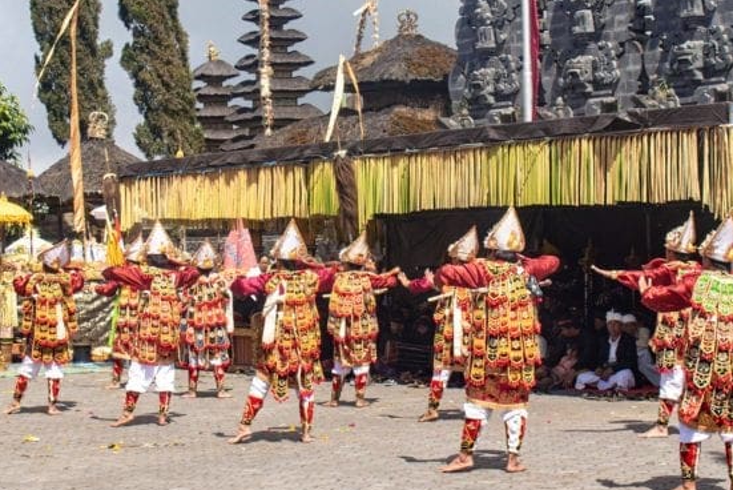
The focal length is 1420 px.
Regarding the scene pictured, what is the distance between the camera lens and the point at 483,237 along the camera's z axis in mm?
20558

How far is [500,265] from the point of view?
11.7 m

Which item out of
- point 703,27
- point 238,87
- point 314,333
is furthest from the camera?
point 238,87

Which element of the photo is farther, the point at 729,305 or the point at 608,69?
the point at 608,69

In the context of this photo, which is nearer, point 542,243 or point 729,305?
point 729,305

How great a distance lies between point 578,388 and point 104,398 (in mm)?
6239

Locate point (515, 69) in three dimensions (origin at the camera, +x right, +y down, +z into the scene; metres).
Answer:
(4.42, -5.19, 41.90)

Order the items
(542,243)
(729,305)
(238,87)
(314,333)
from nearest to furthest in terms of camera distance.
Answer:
1. (729,305)
2. (314,333)
3. (542,243)
4. (238,87)

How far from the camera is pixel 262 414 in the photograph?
16421 millimetres

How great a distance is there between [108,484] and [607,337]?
9035 millimetres

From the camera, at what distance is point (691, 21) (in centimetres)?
3570

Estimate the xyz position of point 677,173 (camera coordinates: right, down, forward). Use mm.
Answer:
(3377, -772, 15304)

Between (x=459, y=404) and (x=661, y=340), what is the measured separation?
13.0 feet

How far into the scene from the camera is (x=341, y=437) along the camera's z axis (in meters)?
14.3

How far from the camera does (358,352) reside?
17177 millimetres

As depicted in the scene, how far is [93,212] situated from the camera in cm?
4067

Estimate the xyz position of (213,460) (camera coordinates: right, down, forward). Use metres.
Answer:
(-1.38, 1.94, 12.88)

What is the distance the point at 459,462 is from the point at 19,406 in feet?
25.5

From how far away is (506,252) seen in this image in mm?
11712

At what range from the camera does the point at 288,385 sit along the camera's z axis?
1355 cm

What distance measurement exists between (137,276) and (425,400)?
14.2 feet

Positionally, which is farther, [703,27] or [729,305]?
[703,27]

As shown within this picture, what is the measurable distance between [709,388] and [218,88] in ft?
142
